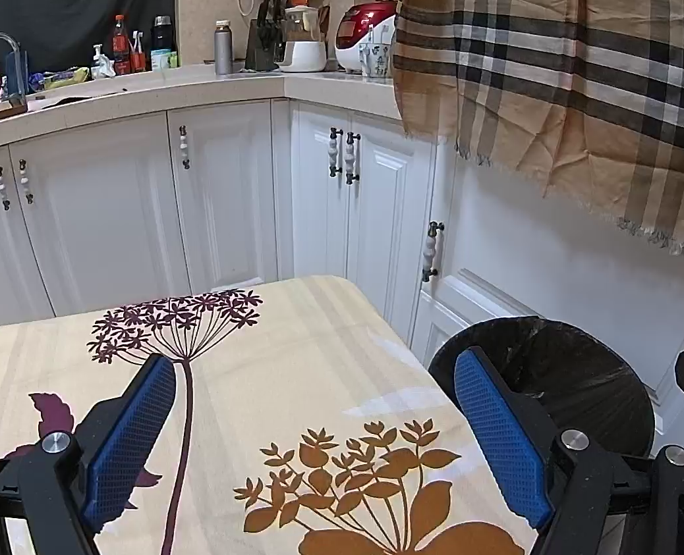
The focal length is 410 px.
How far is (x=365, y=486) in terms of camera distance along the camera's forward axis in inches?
8.66

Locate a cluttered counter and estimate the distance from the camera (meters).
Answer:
(78, 99), 0.780 meters

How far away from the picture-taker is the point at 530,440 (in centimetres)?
7.7

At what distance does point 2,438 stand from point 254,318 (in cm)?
24.7

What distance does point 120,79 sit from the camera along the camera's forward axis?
1.205 meters

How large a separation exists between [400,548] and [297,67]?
50.59 inches

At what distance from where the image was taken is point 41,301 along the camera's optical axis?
0.911m

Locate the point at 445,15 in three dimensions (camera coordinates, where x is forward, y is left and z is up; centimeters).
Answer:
(48.6, -15.9, 37.7)

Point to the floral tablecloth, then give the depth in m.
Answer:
(243, 376), 0.297 m

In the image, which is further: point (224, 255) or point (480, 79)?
point (224, 255)

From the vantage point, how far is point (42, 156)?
760 mm

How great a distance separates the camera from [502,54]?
0.426 meters

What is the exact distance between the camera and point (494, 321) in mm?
480

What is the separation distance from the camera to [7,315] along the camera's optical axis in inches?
33.86

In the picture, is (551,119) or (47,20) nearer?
(551,119)

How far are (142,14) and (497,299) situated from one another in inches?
60.28

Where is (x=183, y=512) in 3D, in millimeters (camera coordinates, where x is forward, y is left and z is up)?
(194, 89, -140)

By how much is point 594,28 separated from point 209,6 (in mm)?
1426

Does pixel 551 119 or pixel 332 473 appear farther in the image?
pixel 551 119
